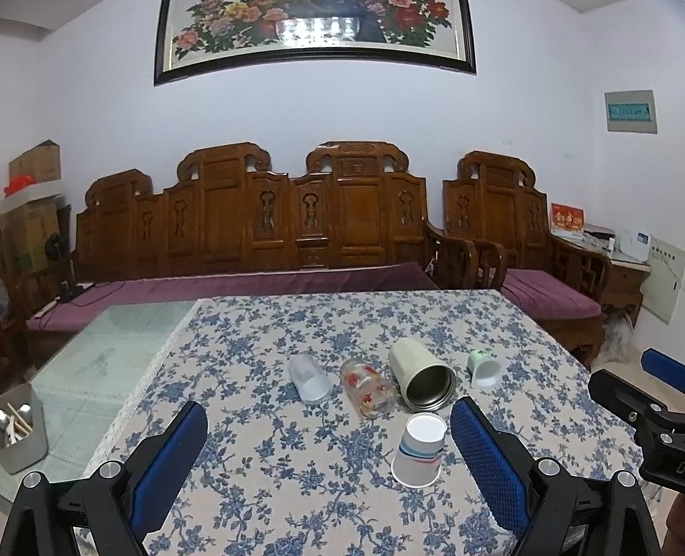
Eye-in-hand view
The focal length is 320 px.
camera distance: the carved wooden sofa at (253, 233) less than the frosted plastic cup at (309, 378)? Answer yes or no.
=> no
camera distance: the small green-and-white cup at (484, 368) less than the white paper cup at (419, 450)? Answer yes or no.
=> no
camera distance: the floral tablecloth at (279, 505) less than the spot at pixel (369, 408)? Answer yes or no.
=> yes
